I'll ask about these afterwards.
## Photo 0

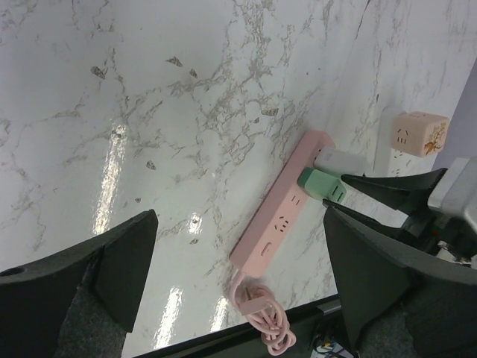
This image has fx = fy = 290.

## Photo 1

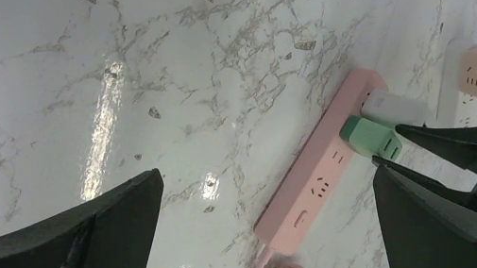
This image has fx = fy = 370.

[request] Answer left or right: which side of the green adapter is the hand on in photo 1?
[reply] Left
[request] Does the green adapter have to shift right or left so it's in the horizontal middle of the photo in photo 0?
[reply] Left
